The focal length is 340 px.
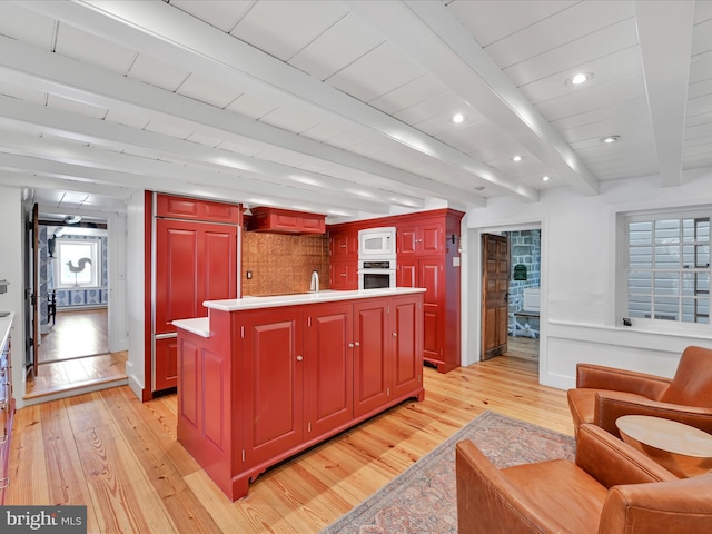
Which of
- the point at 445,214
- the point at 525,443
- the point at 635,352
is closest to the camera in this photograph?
the point at 525,443

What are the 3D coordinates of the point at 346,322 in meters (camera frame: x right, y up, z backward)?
(-0.08, -0.45, -2.79)

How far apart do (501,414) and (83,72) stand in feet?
12.8

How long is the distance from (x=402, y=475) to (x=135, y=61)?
278 cm

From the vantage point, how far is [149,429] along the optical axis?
2938 millimetres

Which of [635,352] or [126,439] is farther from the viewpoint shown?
[635,352]

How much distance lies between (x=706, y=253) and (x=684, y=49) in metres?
3.23

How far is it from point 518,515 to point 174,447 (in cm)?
254

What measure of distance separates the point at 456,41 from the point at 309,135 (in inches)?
51.9

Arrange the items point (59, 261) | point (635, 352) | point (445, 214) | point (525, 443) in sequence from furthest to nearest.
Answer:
point (59, 261)
point (445, 214)
point (635, 352)
point (525, 443)

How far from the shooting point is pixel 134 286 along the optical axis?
3895 millimetres

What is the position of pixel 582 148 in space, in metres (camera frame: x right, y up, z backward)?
(1.78, 0.93, -2.67)

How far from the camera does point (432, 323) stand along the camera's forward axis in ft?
15.6

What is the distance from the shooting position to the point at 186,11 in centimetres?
119

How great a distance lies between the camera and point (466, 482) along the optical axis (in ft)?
4.62

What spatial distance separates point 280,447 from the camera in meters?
2.33

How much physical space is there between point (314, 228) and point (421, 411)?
3.04 m

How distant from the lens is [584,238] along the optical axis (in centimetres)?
385

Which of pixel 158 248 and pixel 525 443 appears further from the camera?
pixel 158 248

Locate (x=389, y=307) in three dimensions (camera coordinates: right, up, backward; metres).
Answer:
(0.32, -0.39, -3.23)

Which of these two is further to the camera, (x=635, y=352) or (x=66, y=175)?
(x=635, y=352)

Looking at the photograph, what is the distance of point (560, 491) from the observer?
150cm

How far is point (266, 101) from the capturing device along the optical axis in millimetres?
1711
